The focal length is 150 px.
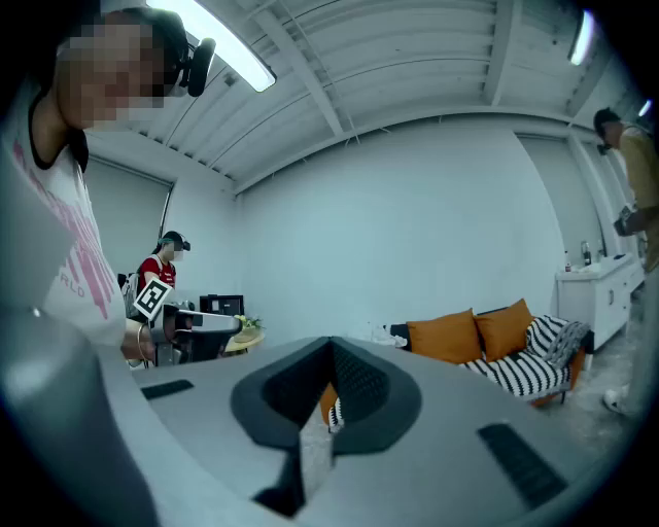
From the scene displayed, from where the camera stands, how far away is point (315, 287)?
1443 mm

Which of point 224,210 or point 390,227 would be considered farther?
point 224,210

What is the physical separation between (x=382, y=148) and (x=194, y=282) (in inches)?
97.72

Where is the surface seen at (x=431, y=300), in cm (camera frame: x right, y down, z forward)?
(75.4, 30.2, 104.1)

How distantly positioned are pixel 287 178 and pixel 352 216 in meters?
1.059

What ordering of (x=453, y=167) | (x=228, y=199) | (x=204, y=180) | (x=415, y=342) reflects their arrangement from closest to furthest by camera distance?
(x=415, y=342) → (x=453, y=167) → (x=204, y=180) → (x=228, y=199)

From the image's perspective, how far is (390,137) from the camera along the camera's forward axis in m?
1.337

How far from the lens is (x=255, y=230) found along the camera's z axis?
6.163 ft

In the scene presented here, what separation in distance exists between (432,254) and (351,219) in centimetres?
75.4

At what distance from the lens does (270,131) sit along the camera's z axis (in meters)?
1.368

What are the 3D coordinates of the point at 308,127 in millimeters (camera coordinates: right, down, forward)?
(-261, -1456, 1382)

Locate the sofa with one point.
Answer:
(515, 361)

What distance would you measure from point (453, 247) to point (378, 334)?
2.862 ft

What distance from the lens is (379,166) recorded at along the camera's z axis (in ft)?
4.426

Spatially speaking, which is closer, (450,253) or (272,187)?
(450,253)

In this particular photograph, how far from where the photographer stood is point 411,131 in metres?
1.251

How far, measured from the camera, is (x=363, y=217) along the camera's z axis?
134.9 centimetres

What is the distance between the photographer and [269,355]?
0.073 metres
